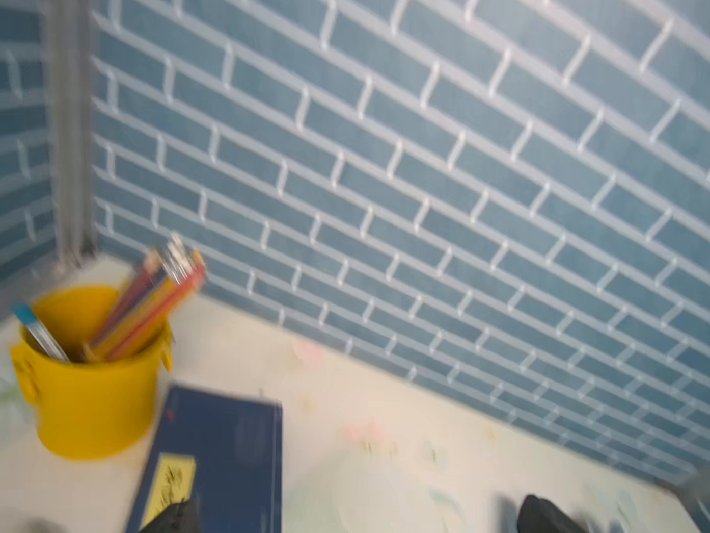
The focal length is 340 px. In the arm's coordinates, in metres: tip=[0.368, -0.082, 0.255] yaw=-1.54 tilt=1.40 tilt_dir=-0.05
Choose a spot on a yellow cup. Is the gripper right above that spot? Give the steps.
Yellow cup: at (90, 402)
Spot straight below the gripper: below the image
Gap right in the image ≈ -0.134 m
Gap up in the image ≈ 0.124 m
Image right, in the arm's axes = (cos(yaw), sin(yaw)) = (cos(-1.54), sin(-1.54)) = (0.031, -1.000)
Image up, in the arm's axes = (-sin(yaw), cos(yaw)) = (1.000, 0.031)
Move = gap right × image right + gap up × image up = -0.134 × (0.031, -1.000) + 0.124 × (1.000, 0.031) = (0.120, 0.138) m
Goal = tip + move = (0.368, -0.082) + (0.120, 0.138) = (0.488, 0.056) m
Length of the move = √(0.120² + 0.138²) = 0.183 m
Lined up (within 0.02 m)? 0.183 ≥ 0.02, so no
